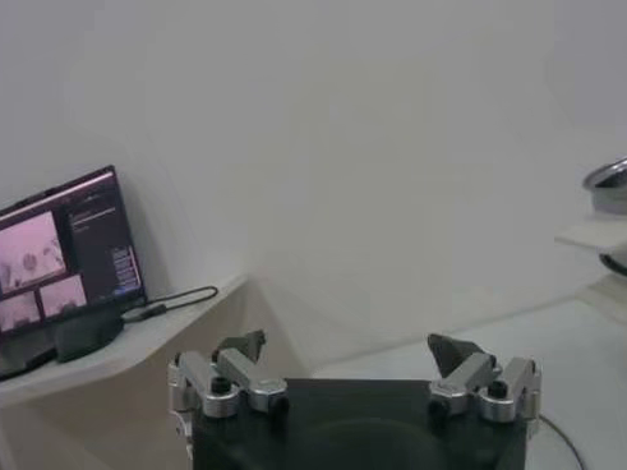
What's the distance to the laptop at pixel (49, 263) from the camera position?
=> approx. 79.6cm
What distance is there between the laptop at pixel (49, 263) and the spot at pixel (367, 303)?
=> approx. 59.2cm
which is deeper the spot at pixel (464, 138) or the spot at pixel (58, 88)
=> the spot at pixel (58, 88)
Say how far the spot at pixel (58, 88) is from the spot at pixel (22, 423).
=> approx. 70.2cm
